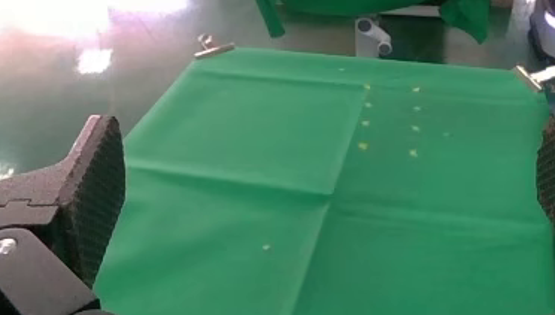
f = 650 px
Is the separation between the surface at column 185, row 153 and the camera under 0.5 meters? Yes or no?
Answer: no
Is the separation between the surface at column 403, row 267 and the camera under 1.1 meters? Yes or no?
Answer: yes
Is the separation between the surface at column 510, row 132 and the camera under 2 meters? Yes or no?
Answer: yes
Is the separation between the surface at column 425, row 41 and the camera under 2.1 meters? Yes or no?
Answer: no
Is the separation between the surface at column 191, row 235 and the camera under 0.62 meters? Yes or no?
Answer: no
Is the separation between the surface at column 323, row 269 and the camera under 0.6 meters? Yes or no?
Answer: no
